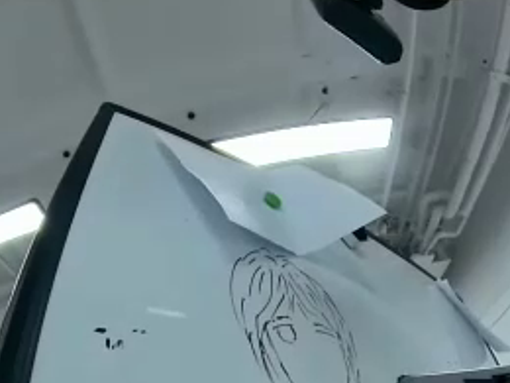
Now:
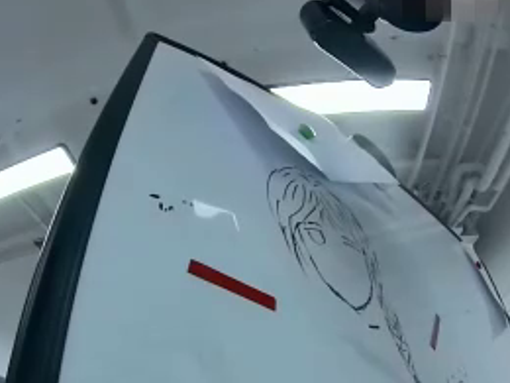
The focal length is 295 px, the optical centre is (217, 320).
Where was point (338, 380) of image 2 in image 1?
out of view
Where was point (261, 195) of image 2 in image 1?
[224, 297]
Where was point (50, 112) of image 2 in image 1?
[23, 166]
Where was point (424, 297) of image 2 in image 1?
[404, 366]
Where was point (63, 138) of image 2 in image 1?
[35, 193]
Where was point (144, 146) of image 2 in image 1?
[88, 260]
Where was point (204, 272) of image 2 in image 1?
out of view
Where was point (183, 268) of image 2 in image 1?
out of view
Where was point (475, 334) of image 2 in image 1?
out of view
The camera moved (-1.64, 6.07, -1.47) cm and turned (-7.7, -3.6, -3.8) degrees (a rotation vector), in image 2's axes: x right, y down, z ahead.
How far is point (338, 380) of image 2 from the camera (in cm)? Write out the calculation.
Match in image 1: out of view, so can't triangulate
Estimated depth: about 19.3 cm
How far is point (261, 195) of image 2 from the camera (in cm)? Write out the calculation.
Match in image 1: (224, 297)
Lens distortion: too large to triangulate
Estimated depth: about 24.9 cm
